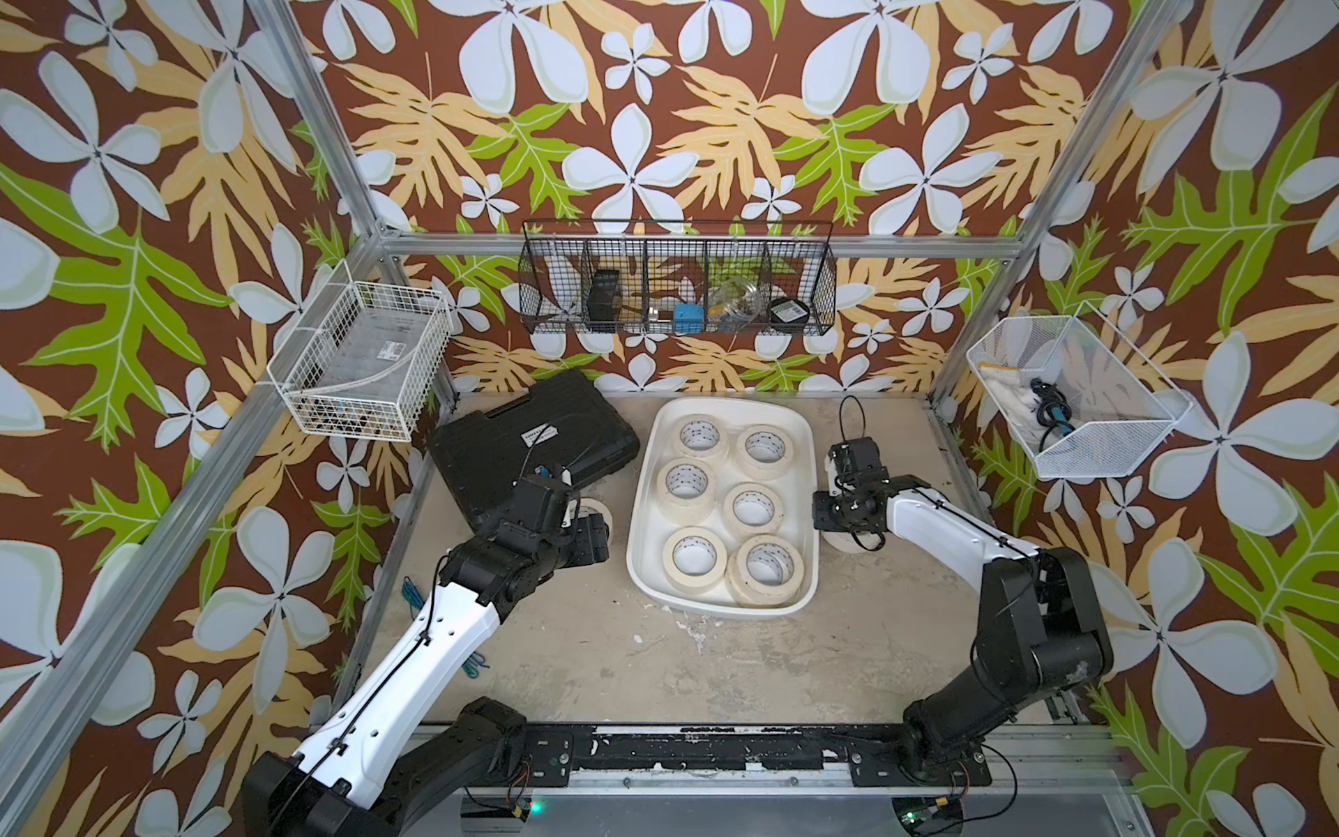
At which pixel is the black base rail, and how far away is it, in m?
(819, 756), 0.757 m
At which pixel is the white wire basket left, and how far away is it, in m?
(367, 360), 0.802 m
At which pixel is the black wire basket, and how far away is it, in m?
(778, 277), 1.004 m
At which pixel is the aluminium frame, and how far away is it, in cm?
(552, 809), 76.6 cm
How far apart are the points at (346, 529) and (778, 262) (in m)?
0.917
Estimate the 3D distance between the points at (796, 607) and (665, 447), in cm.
44.0
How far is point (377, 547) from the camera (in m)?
0.977
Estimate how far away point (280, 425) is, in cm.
72.7
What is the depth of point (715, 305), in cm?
94.8
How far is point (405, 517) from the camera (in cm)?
107.8
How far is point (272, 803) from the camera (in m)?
0.377
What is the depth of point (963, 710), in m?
0.585
